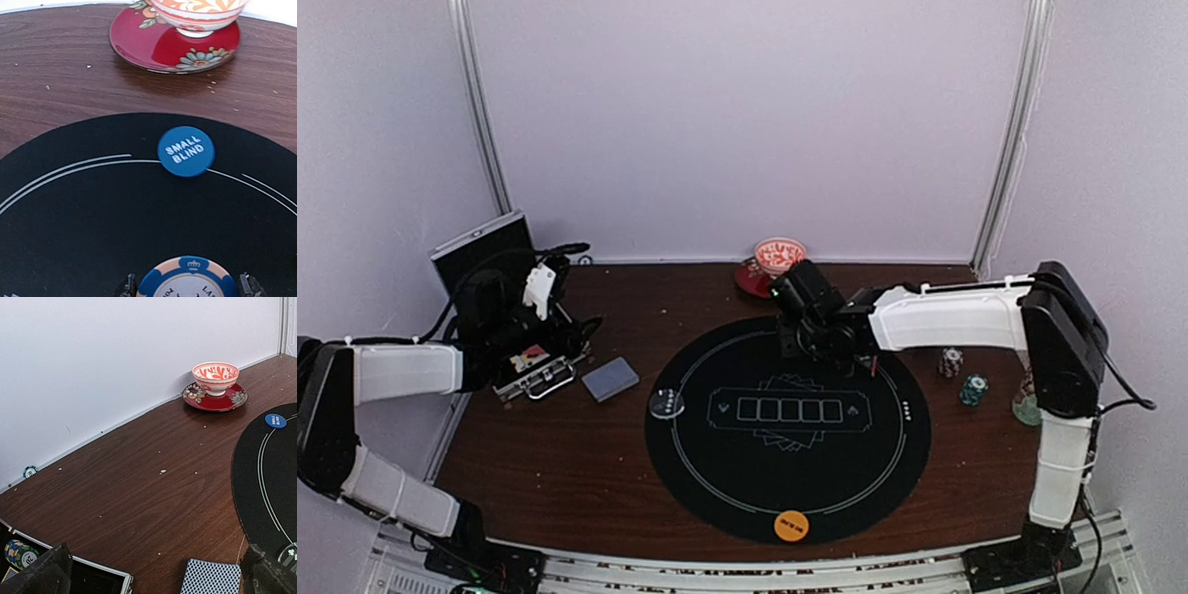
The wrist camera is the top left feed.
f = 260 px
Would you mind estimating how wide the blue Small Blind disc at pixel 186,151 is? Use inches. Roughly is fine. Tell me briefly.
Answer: 2 inches, roughly.
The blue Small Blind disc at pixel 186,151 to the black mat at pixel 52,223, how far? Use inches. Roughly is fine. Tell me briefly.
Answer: Roughly 5 inches in a straight line.
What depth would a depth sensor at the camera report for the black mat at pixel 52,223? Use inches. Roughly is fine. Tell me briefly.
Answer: 8 inches.
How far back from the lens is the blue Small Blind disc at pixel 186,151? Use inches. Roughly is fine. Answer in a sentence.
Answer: Its depth is about 9 inches.
